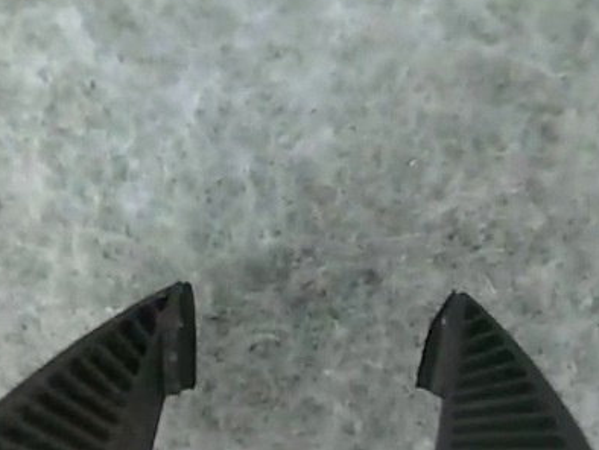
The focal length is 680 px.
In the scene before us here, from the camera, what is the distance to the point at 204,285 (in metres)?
0.13

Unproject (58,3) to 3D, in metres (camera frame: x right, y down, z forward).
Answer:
(-0.040, -0.037, 0.111)

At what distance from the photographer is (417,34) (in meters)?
0.12

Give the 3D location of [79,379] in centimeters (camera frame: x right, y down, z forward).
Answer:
(-3.1, 2.2, 9.6)

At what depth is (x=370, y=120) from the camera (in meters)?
0.13

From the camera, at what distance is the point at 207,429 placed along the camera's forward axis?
0.13 metres

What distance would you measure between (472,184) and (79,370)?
7.9 cm

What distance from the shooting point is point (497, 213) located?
0.14 meters

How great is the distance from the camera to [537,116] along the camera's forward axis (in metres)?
0.13

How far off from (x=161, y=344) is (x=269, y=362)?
0.03m

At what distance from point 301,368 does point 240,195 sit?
36mm

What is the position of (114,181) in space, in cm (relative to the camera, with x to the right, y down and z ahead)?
(-3.3, -0.8, 11.9)

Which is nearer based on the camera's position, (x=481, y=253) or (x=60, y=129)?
(x=60, y=129)

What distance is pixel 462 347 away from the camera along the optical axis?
0.369 feet

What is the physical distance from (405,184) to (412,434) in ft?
0.17

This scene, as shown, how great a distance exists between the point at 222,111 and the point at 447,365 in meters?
0.06

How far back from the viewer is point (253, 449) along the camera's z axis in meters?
0.14

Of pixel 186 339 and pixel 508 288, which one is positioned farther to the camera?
pixel 508 288

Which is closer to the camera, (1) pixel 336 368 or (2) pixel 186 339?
(2) pixel 186 339

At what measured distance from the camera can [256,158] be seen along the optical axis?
0.12m

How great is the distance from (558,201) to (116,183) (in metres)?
0.09
